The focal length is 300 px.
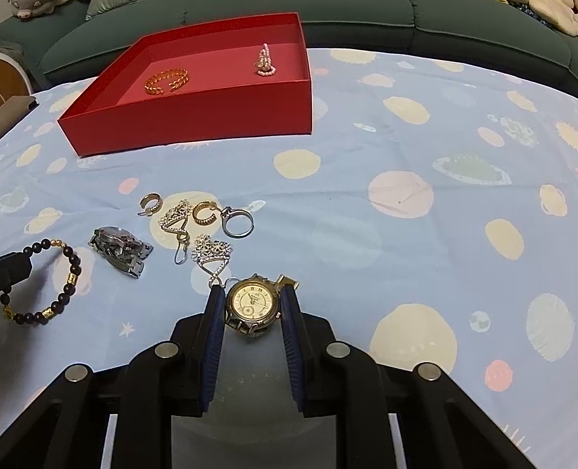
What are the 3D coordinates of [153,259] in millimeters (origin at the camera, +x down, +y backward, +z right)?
(17, -178, -85)

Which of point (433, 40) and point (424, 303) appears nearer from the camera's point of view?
point (424, 303)

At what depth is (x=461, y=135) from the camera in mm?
235

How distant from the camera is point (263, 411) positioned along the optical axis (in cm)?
12.6

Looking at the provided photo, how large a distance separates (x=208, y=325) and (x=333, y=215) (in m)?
0.12

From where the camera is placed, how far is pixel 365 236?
18.1 centimetres

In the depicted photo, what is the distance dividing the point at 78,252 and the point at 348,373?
0.20 metres

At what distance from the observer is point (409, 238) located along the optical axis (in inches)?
6.99

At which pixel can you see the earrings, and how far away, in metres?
(211, 250), 0.180 metres

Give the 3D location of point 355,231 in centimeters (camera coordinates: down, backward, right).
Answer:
(-0.1, -18.3, 4.1)

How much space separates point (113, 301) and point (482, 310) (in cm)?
22.0

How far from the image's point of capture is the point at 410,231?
180mm

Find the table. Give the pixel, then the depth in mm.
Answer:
(399, 151), 224 mm

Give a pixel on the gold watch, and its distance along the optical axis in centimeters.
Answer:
(254, 303), 11.9 centimeters

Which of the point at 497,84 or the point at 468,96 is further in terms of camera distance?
the point at 497,84

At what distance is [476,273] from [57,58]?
4.522ft

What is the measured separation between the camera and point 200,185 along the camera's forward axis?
214 mm

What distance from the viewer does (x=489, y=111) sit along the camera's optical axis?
0.26 meters

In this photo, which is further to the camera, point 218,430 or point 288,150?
point 288,150

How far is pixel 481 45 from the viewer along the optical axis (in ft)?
2.14
